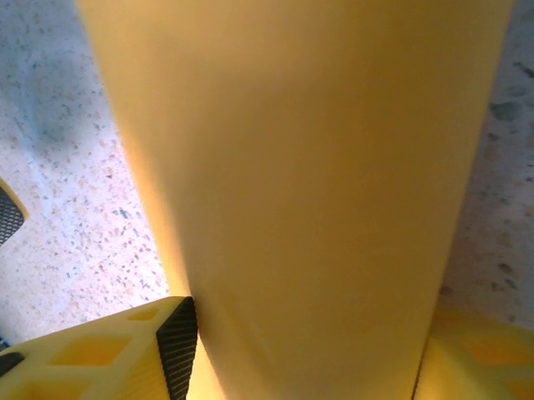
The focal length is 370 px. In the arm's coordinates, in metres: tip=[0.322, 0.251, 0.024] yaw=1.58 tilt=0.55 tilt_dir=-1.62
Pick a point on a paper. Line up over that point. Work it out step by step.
Paper: pixel (292, 136)
Spot straight below the gripper: (289, 314)
Error right in the image ≈ 0.001 m
Error up in the image ≈ 0.047 m
Image right, in the arm's axes = (cos(yaw), sin(yaw)) = (cos(1.58), sin(1.58)) = (-0.009, 1.000)
Image up, in the arm's axes = (-sin(yaw), cos(yaw)) = (-1.000, -0.009)
Move = error right × image right + error up × image up = 0.001 × (-0.009, 1.000) + 0.047 × (-1.000, -0.009) = (-0.047, 0.001) m
Goal = tip + move = (0.322, 0.251) + (-0.047, 0.001) = (0.275, 0.252) m
Length of the move = √((-0.047)² + 0.001²) = 0.047 m
Lined up before moving (within 0.02 m)? 0.047 ≥ 0.02, so no
